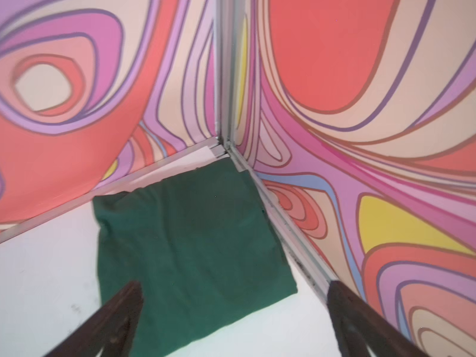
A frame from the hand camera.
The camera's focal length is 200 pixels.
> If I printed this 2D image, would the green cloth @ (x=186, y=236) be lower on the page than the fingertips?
No.
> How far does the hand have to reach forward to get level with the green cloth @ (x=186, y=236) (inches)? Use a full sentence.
The remaining forward travel before the fingers are even with the green cloth is 6.8 in.
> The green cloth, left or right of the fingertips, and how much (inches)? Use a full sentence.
Lining my fingers up with the green cloth takes a sideways move of 2.6 in left.
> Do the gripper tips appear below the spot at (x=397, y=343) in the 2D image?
No.
